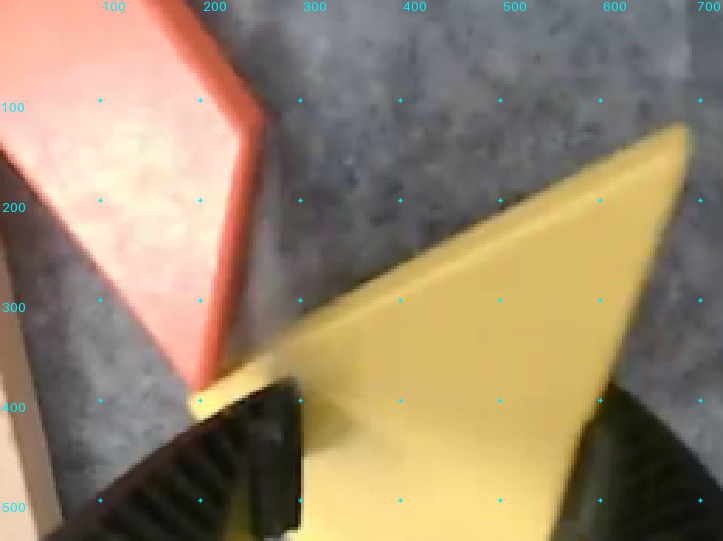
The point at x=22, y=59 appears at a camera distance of 10.4 cm.
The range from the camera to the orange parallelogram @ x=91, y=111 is 10.5 cm.
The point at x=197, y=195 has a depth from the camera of 10.9 cm.
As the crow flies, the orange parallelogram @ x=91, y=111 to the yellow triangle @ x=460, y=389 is 5.3 cm.
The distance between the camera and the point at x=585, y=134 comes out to 11.3 cm.
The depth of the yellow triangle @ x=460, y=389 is 11.6 cm.
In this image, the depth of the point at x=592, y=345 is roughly 10.9 cm.
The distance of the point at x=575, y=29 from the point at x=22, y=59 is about 6.0 cm.
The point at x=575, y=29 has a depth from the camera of 10.8 cm.
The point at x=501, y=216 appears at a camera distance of 11.0 cm.
